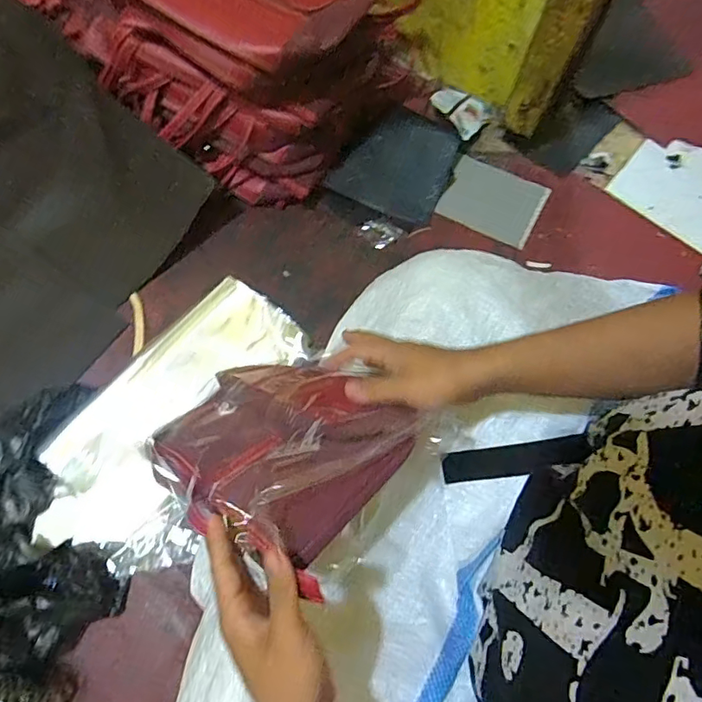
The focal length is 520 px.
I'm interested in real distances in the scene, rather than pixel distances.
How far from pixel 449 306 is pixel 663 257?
50.8cm

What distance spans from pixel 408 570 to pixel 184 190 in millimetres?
679

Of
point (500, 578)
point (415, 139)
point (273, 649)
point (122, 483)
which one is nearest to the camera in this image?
point (273, 649)

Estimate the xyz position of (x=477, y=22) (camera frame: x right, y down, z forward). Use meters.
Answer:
(0.208, -0.539, 0.845)

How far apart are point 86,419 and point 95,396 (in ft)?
0.148

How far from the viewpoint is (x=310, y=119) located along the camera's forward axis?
0.752 meters

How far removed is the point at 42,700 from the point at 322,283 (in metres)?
0.635

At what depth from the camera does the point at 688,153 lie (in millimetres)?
949

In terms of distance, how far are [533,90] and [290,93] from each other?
0.390m

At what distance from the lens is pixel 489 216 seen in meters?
0.878

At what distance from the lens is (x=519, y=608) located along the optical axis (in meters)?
0.370

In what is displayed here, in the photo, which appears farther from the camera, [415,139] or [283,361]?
[415,139]

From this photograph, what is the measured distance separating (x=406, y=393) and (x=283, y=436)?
0.122 m

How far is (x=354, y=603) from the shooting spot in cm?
48.9

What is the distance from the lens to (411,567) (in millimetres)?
521

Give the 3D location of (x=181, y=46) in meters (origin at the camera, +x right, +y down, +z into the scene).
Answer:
(-0.226, -0.406, 0.686)

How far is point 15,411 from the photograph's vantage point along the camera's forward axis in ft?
2.274

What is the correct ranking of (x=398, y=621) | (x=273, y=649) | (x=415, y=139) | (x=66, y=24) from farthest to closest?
(x=66, y=24), (x=415, y=139), (x=398, y=621), (x=273, y=649)

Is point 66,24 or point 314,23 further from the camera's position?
point 66,24

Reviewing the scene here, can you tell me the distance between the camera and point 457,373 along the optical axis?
0.429 meters

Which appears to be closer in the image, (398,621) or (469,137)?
(398,621)

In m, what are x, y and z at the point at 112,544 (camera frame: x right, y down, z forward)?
(-0.305, 0.247, 0.659)

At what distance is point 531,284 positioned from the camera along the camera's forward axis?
2.085 feet
